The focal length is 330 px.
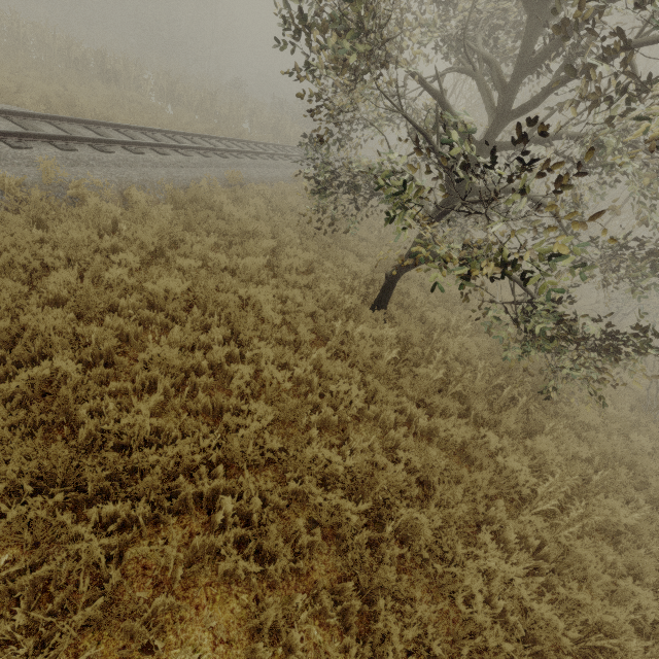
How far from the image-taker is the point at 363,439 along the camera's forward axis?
505 cm

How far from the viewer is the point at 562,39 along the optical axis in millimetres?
4062

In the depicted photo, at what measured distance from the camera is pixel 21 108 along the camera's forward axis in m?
9.95

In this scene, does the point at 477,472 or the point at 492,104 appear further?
the point at 492,104

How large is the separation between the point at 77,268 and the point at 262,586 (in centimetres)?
600

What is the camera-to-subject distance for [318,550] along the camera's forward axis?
3.78m

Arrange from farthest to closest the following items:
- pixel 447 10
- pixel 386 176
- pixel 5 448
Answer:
pixel 447 10
pixel 386 176
pixel 5 448

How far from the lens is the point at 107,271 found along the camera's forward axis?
18.9ft

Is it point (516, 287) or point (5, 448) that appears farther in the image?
point (516, 287)

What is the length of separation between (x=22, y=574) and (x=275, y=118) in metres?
30.9

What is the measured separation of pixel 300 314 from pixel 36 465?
441 cm

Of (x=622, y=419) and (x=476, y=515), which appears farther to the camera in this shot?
(x=622, y=419)

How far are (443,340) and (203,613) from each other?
678cm

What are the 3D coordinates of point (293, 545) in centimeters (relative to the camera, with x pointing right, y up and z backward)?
(-40, -244, -373)

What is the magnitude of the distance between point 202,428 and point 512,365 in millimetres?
6223

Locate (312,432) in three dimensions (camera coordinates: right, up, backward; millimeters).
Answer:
(-244, -1483, -4723)

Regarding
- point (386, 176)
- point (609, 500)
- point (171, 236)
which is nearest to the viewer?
point (386, 176)

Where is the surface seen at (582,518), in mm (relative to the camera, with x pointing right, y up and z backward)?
(3764, -2813, -4906)

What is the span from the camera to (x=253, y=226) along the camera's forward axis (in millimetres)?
8992

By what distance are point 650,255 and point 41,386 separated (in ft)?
34.9

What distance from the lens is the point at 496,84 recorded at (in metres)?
6.23

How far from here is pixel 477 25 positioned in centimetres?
776

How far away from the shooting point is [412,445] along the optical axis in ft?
16.9
